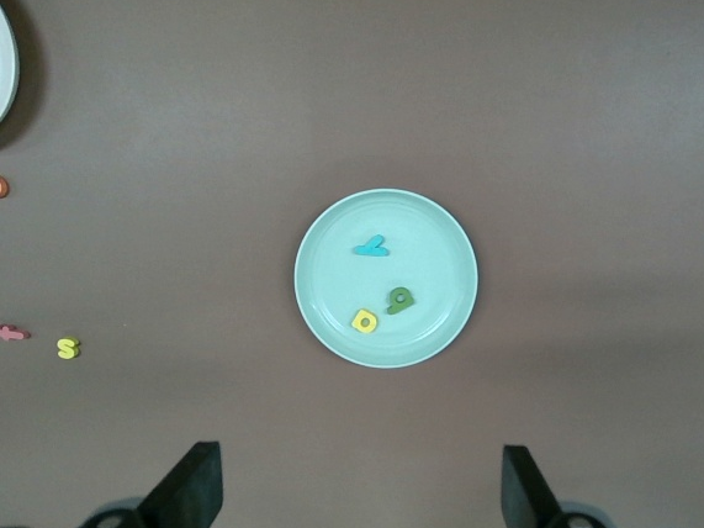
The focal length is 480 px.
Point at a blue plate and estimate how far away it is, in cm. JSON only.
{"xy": [385, 279], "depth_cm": 53.7}
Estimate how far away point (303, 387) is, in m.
0.571
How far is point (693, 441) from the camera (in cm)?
58.1
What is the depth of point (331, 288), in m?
0.538
